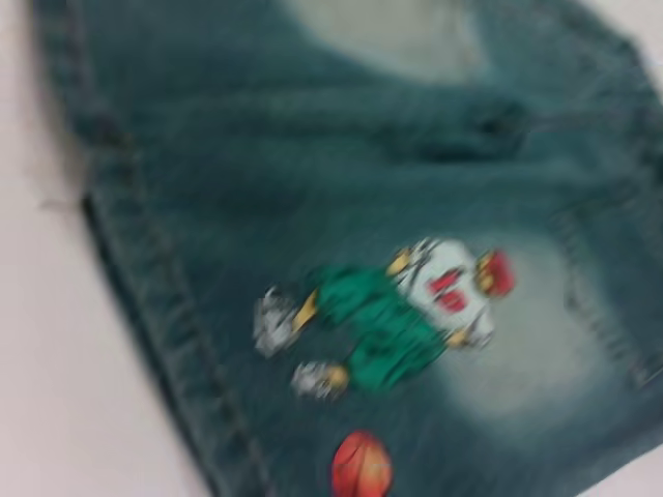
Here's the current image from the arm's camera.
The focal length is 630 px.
- farthest of the surface at column 45, row 341 and the surface at column 150, row 123: surface at column 150, row 123
- farther one between the surface at column 124, row 367 and the surface at column 232, row 235: surface at column 232, row 235
- the surface at column 150, row 198 depth (centimetres): 22.9
- measured depth of the surface at column 47, row 76 (centimetres): 22.5
- the surface at column 150, row 198 distance from the surface at column 124, row 367 (centimetres): 6.1
- range to the surface at column 35, row 233 (centimetres): 20.5
- line length the surface at column 35, row 233 to the surface at column 232, row 235 (centimetres): 7.0
